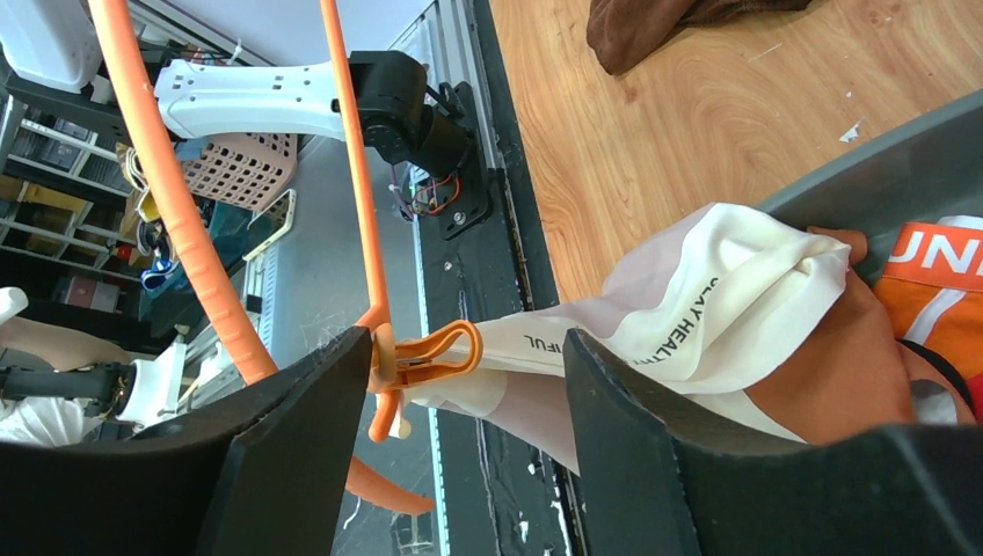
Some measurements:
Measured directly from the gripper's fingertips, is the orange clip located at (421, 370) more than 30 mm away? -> no
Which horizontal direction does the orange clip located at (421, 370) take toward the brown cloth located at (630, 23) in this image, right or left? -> right
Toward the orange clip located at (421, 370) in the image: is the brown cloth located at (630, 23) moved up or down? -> down
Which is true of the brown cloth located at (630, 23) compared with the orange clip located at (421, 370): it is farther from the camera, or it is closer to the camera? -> farther
